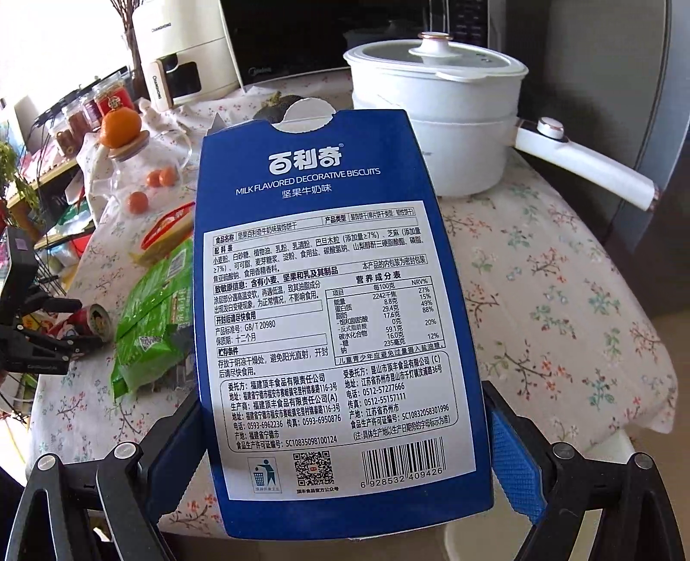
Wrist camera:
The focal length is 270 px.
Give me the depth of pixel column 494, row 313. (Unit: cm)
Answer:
26.6 cm, roughly.
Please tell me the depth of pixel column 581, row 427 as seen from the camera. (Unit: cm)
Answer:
Estimated at 18.3 cm.
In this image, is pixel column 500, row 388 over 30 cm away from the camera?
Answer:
no
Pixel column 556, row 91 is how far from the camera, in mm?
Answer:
419 mm.
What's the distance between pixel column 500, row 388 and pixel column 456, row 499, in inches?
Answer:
That's roughly 6.6 in.
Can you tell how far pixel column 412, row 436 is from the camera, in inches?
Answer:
It's roughly 3.5 in from the lens.
